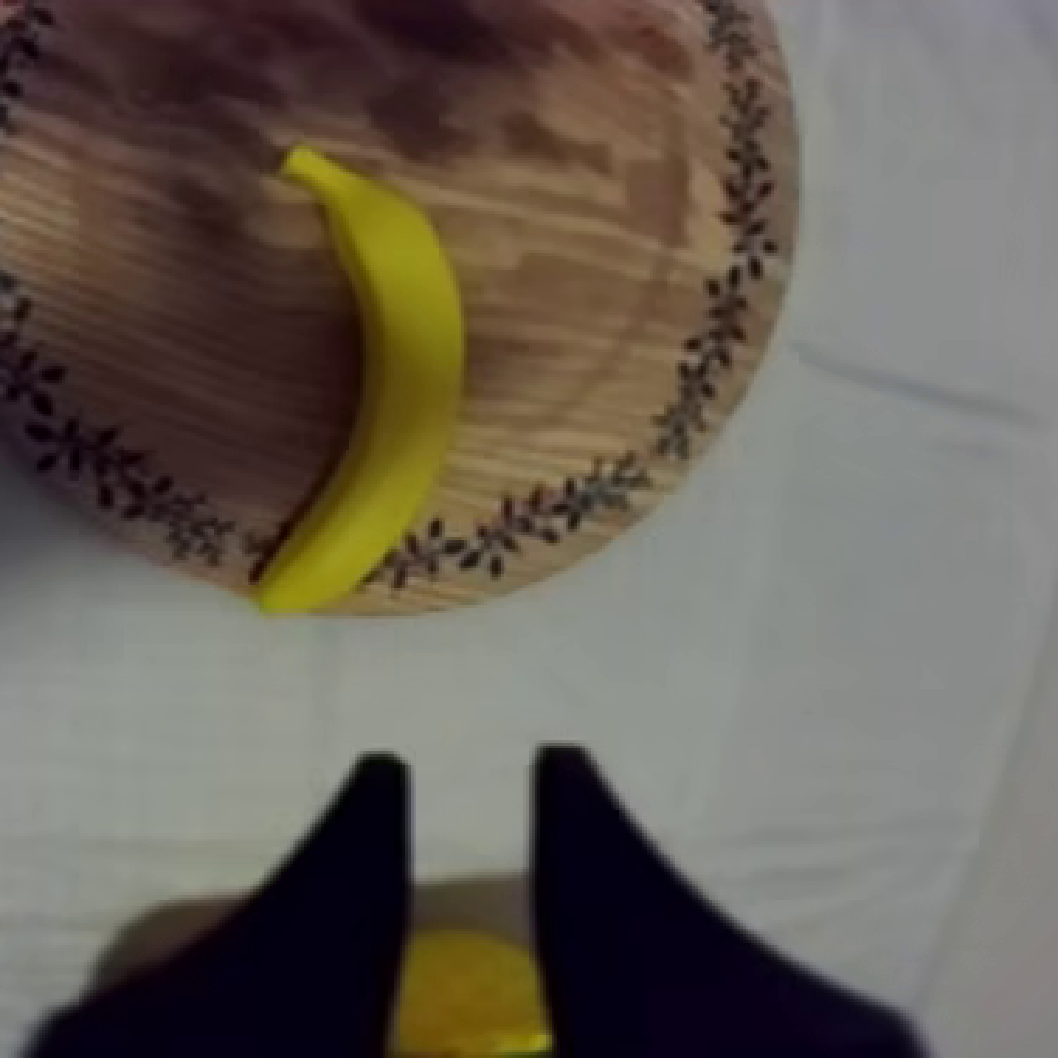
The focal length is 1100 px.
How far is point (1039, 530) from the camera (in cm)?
49.3
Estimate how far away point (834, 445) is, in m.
0.435
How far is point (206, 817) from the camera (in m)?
0.378
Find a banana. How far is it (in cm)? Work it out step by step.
Pixel: (355, 524)
Opposite edges: (356, 588), (378, 184)
Span in pixels = sqrt((378 - 356)^2 + (588 - 184)^2) = 405 px
Physical span: about 12.5 cm
Distance = focal length * physical span / span in pixels = 1100 * 12.5 / 405 = 34.0 cm
